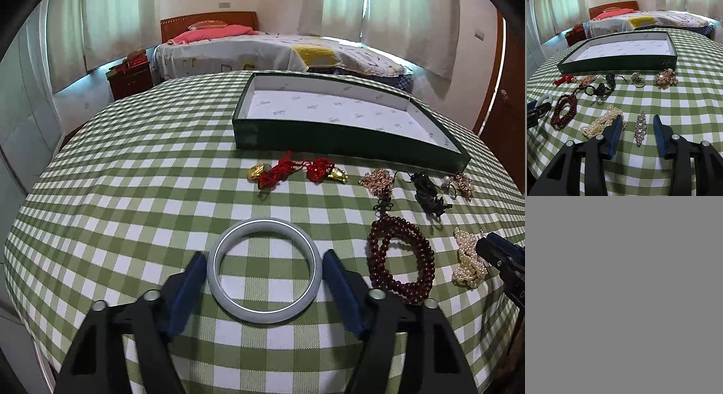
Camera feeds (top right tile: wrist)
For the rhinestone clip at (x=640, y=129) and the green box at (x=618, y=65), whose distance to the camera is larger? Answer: the green box
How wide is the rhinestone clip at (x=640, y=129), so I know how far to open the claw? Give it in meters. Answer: approx. 0.014 m
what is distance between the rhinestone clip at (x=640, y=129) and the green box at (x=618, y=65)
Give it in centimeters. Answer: approx. 14.2 cm
